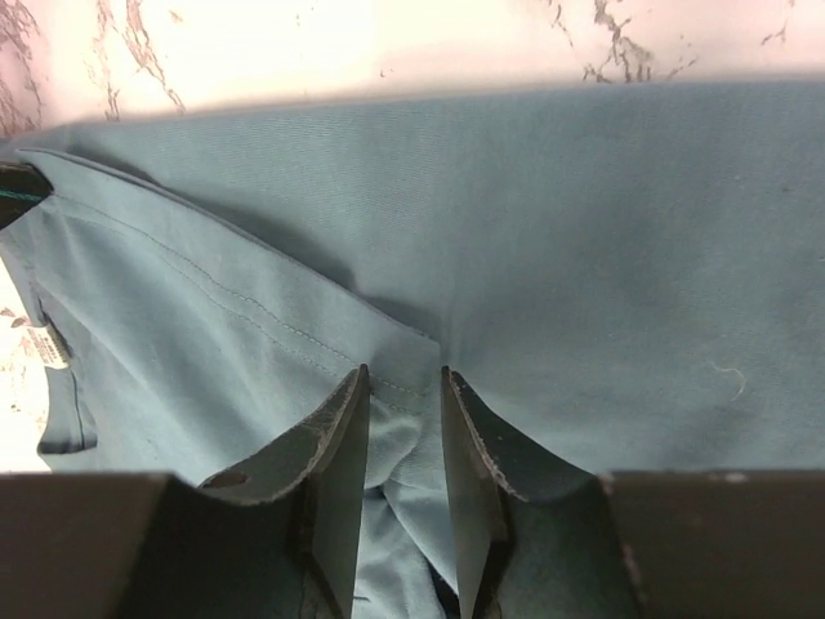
1. Would the test x < width / 2 evaluate to true for the blue-grey cloth at (606, 252)?
no
2. After a vertical flip (top swapped with bottom), which half of the image would the white label at (44, 338) be in, right or left?
left
3. Would pulling the blue-grey cloth at (606, 252) to the right bring it closer to the centre of the photo?
no
